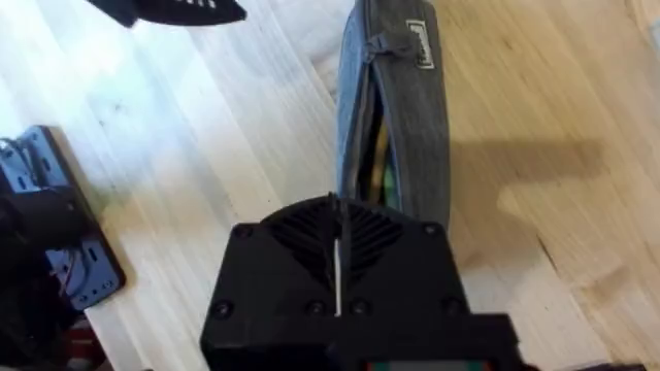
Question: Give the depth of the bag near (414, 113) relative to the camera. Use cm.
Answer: About 25.1 cm

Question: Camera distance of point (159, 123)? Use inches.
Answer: About 15.1 in

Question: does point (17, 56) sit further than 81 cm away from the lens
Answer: No

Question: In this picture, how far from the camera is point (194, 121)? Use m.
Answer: About 0.375 m

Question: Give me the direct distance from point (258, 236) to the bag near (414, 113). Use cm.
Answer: About 15.0 cm

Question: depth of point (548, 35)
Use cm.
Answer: About 30.4 cm

